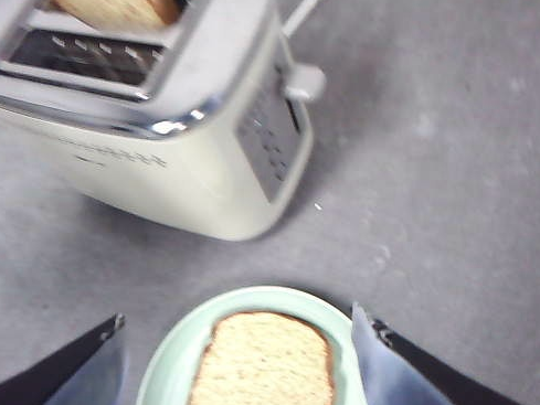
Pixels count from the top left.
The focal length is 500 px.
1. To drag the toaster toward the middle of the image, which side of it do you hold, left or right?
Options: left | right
right
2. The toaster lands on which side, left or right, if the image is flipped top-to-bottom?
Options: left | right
left
